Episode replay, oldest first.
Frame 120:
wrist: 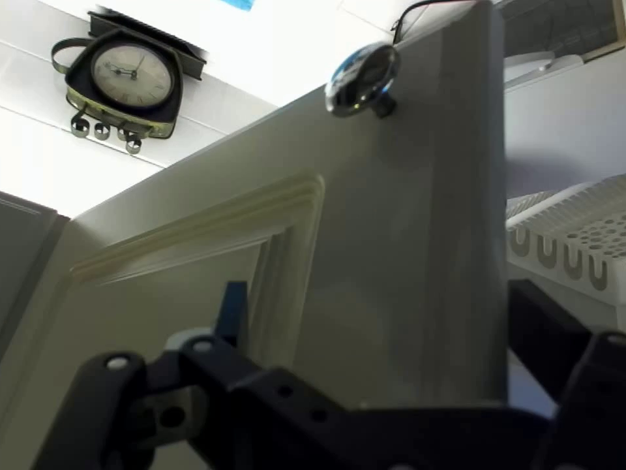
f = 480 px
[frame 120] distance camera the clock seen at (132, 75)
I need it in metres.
0.791 meters
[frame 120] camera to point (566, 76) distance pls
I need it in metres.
0.546 meters
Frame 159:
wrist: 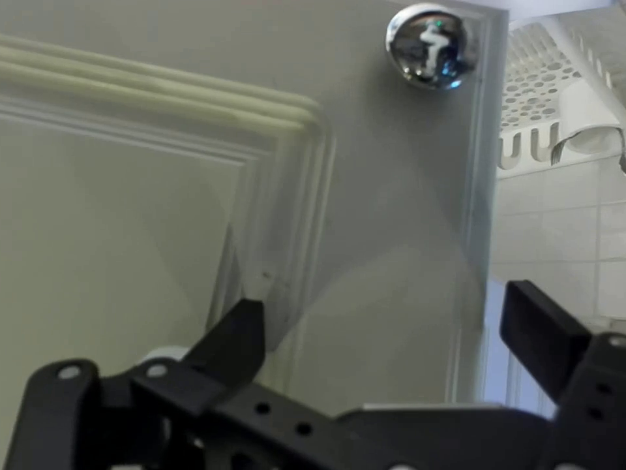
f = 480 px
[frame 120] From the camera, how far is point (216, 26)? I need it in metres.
0.809 meters
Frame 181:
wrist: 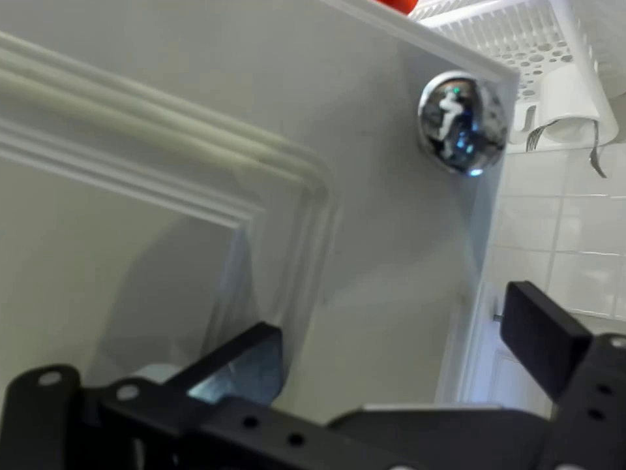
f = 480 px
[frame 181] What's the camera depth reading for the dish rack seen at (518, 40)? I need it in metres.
0.772 meters
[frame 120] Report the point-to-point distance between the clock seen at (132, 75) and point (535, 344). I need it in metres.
0.804 meters
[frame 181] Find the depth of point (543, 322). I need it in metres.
0.138 meters
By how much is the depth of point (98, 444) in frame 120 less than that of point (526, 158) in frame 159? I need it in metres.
0.894 meters
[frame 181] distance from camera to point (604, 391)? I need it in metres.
0.093 meters
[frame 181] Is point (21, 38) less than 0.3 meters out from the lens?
Yes
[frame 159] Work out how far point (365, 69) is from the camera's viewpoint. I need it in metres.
0.178 meters
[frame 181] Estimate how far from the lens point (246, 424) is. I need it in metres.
0.088 meters
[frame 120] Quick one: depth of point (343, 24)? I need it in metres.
0.771 meters
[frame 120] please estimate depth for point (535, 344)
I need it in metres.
0.142 meters
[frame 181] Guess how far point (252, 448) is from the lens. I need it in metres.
0.083 meters
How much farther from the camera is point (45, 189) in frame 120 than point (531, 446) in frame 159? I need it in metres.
0.629 meters
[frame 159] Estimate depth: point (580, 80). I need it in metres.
0.829 meters
